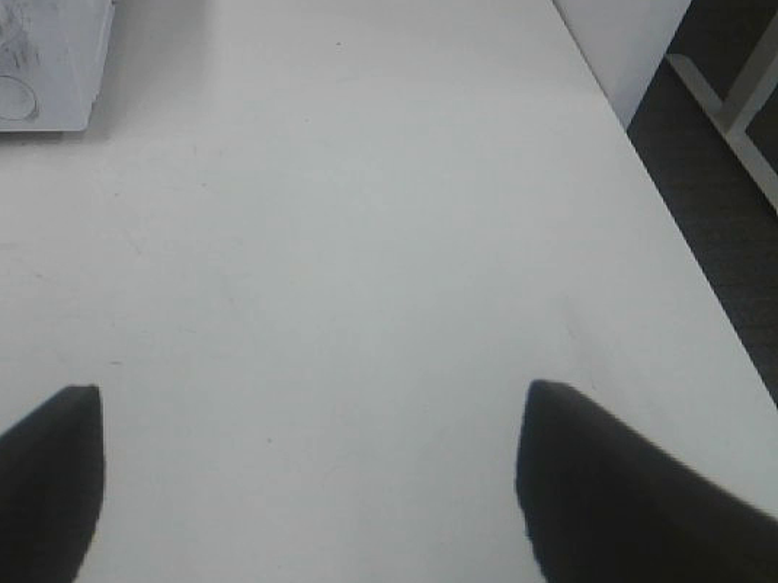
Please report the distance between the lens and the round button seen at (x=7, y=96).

about 47.5cm

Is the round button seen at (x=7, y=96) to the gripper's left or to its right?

left

